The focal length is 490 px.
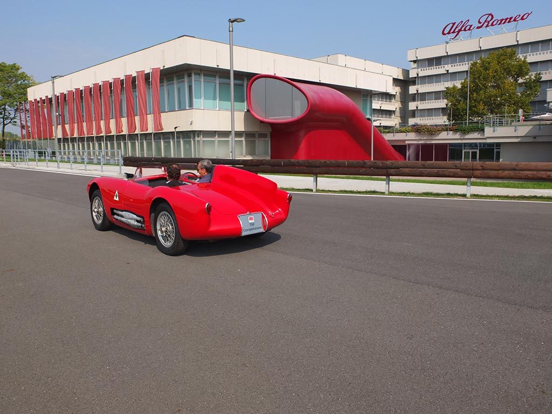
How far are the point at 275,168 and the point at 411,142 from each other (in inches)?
1773

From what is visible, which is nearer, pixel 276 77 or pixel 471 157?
pixel 276 77

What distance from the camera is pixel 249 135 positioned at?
126ft

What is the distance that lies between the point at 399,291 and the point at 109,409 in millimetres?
3109

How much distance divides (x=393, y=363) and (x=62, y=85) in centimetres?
5180

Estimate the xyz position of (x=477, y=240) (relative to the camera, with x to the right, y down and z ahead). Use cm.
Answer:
(306, 50, 745)

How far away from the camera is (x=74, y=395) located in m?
3.08

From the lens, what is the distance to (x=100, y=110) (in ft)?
141

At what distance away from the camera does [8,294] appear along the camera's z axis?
16.8 feet

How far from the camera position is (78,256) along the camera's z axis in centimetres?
677

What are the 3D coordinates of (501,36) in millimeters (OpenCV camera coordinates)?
(34667, -26135, 75438)

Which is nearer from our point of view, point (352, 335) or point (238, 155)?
point (352, 335)

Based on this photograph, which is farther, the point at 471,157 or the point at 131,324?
the point at 471,157

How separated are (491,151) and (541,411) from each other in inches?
2137

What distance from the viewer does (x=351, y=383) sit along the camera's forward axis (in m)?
3.17

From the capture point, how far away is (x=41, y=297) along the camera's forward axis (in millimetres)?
5012

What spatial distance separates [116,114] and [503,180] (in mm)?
30897

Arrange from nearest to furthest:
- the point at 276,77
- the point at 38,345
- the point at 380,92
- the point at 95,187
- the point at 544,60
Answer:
1. the point at 38,345
2. the point at 95,187
3. the point at 276,77
4. the point at 380,92
5. the point at 544,60

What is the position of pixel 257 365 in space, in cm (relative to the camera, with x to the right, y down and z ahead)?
(-13, 111, 345)

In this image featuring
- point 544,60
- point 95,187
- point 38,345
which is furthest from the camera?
point 544,60

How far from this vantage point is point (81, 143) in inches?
1887

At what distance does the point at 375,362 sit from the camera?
3.46m

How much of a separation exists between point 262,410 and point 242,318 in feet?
4.86
